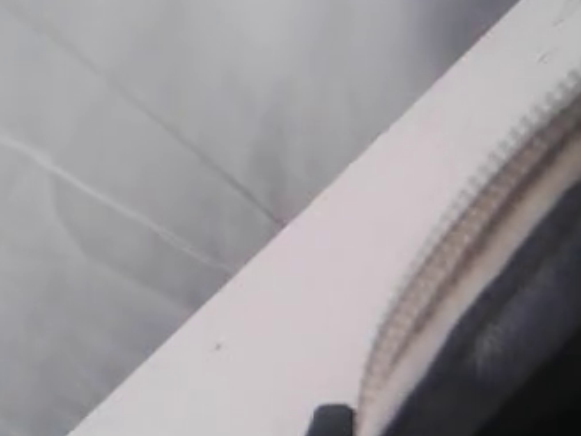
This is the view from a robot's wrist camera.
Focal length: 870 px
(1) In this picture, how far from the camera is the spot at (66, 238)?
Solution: 44.9 cm
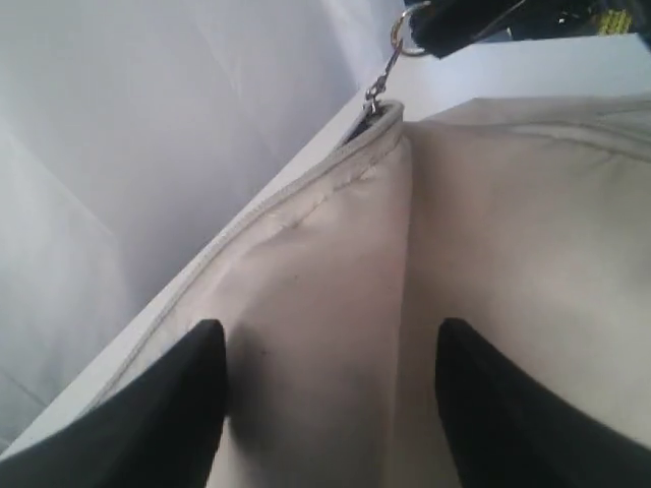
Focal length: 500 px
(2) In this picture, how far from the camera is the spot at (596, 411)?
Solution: 17.6 cm
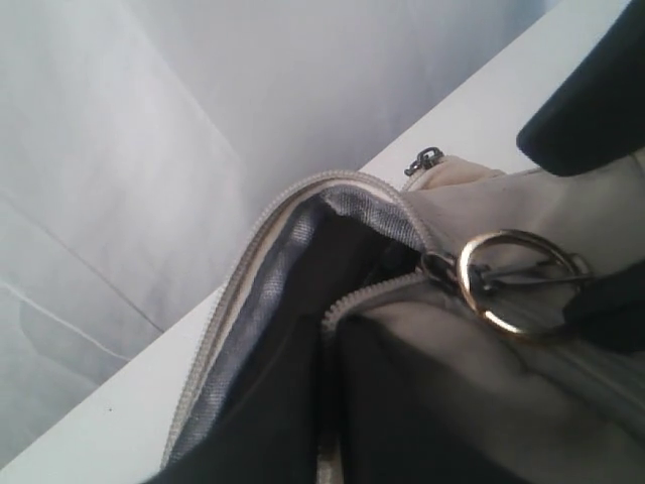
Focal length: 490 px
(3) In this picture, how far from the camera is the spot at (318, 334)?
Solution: 10.4 cm
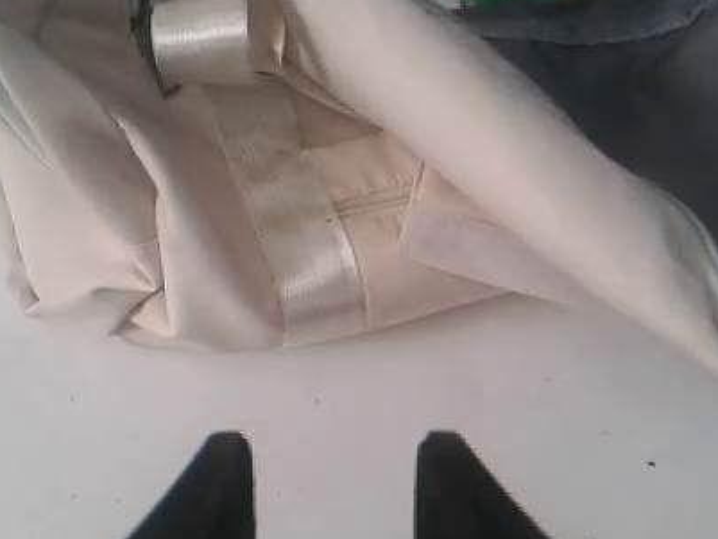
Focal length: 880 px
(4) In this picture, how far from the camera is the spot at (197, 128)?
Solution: 37.5 cm
